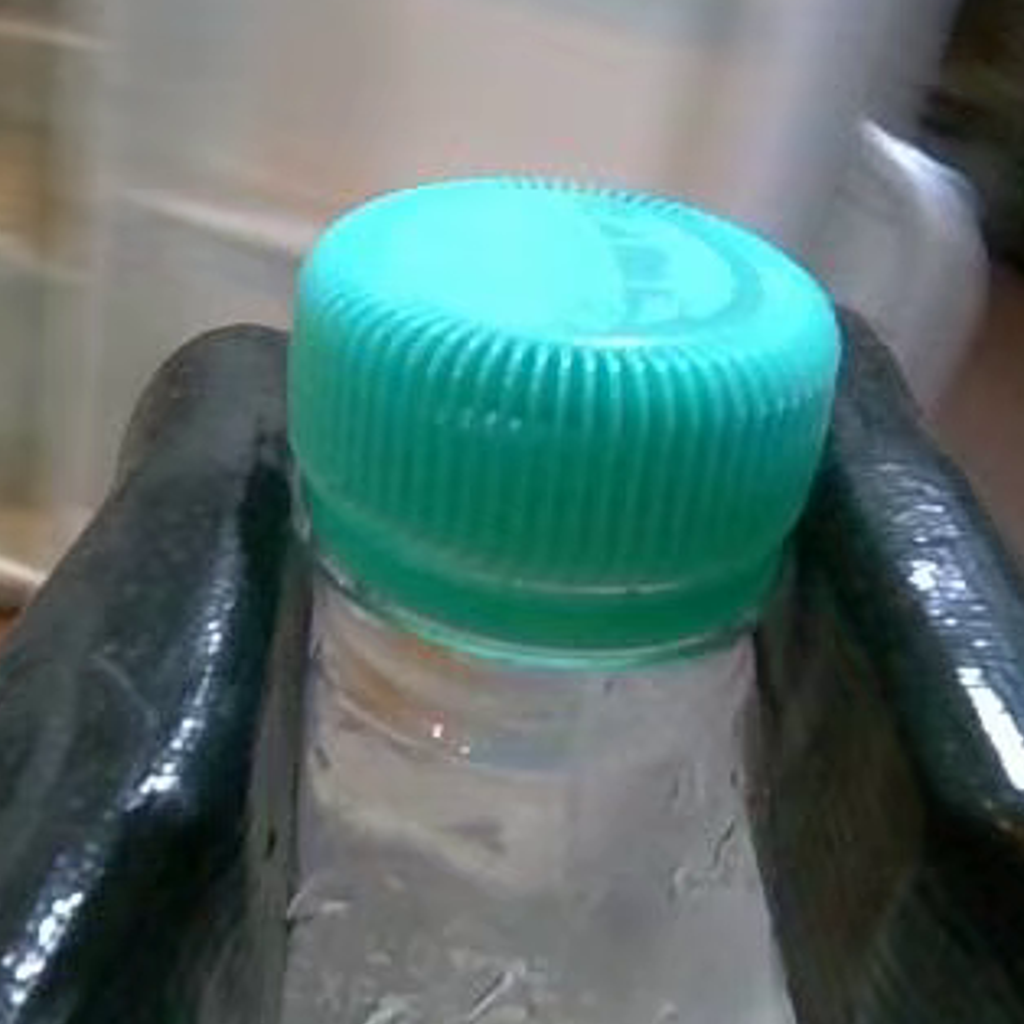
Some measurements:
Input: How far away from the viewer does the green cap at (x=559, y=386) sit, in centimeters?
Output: Maybe 6.3 centimeters.
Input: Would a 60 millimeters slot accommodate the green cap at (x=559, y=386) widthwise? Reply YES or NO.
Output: YES
